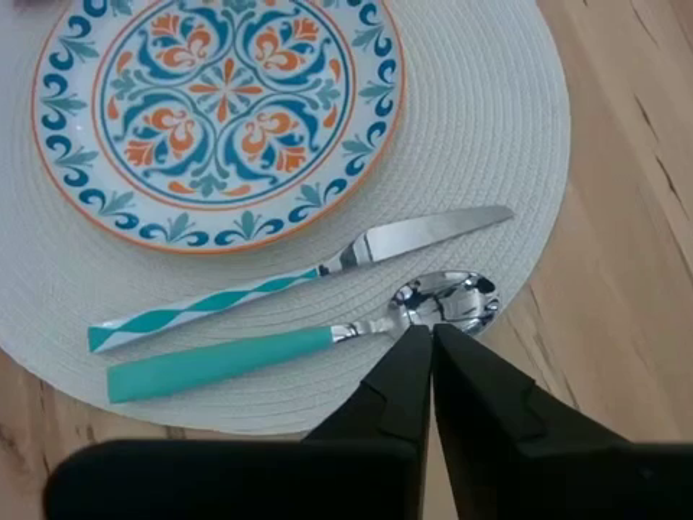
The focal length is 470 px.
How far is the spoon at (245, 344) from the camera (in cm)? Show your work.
True size ≈ 19.0 cm
Edge pixels: (108, 372), (498, 294)
Apparent size = √((498 - 108)² + (372 - 294)²) = 398 px
Distance from the camera = focal length · true size / apparent size = 470 · 19.0 / 398 = 22.4 cm
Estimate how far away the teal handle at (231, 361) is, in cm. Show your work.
True size ≈ 10.8 cm
Edge pixels: (108, 386), (332, 342)
Apparent size = √((332 - 108)² + (386 - 342)²) = 228 px
Distance from the camera = focal length · true size / apparent size = 470 · 10.8 / 228 = 22.3 cm
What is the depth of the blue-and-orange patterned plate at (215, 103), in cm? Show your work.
True size ≈ 19.3 cm
Edge pixels: (33, 126), (393, 126)
Apparent size = 393 - 33 = 360 px
Distance from the camera = focal length · true size / apparent size = 470 · 19.3 / 360 = 25.2 cm
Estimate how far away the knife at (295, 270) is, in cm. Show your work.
True size ≈ 21.9 cm
Edge pixels: (89, 338), (494, 206)
Apparent size = √((494 - 89)² + (338 - 206)²) = 426 px
Distance from the camera = focal length · true size / apparent size = 470 · 21.9 / 426 = 24.2 cm
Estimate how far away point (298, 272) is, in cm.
23.6
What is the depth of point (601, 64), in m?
0.28
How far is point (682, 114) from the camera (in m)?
0.27
